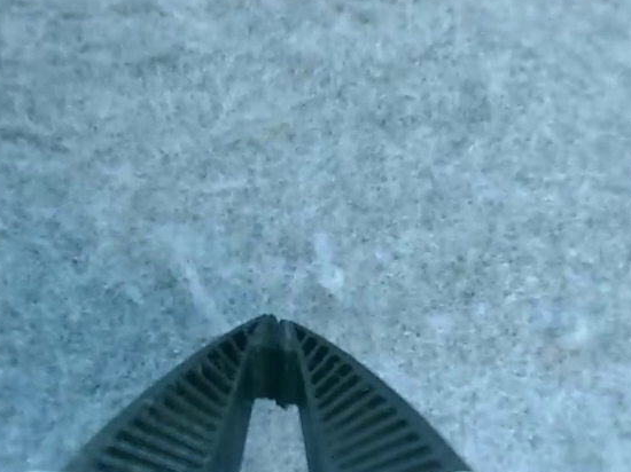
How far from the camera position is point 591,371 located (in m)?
0.14

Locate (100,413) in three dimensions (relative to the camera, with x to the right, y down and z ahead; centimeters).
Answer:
(-5.7, 4.7, 13.8)

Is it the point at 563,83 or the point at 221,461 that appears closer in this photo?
the point at 221,461

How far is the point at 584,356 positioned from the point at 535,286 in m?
0.02

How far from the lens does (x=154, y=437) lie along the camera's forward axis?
0.286 ft

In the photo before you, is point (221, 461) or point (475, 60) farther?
point (475, 60)

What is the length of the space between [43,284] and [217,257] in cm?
4.8

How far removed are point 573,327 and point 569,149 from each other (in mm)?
53

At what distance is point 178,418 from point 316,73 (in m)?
0.11

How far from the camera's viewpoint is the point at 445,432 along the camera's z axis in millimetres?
141

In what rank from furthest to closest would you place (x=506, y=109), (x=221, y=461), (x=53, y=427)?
(x=506, y=109), (x=53, y=427), (x=221, y=461)

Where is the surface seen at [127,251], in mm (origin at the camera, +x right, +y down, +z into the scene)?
(-53, 4, 147)

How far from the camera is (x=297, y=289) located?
0.15 metres

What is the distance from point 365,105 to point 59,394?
11.9 centimetres

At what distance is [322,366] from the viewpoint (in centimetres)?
10.9

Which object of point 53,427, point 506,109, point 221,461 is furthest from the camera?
point 506,109

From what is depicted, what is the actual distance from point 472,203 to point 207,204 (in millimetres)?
78

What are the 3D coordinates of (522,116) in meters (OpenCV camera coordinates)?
(0.063, -0.037, 0.159)

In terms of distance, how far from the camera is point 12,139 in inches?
5.98

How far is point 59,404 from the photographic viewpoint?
0.452 feet

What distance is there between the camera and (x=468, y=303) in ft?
0.49

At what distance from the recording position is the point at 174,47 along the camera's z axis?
15.9cm

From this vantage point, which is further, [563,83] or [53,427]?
[563,83]
